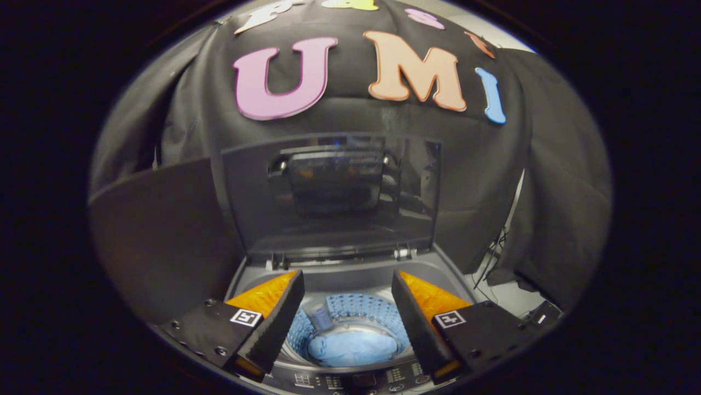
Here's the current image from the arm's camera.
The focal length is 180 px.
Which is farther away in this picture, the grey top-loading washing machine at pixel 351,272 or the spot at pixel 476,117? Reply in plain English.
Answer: I'd go with the spot at pixel 476,117.
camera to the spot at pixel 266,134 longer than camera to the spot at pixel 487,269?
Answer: no
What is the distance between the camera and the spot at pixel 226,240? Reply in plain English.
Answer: The spot at pixel 226,240 sits about 0.25 meters away.
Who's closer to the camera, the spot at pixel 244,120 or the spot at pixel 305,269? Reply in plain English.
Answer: Should be the spot at pixel 305,269.
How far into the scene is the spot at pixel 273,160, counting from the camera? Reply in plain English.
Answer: 0.25 meters, roughly.
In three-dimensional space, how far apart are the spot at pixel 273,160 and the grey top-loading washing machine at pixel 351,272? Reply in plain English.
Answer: 0.24 meters
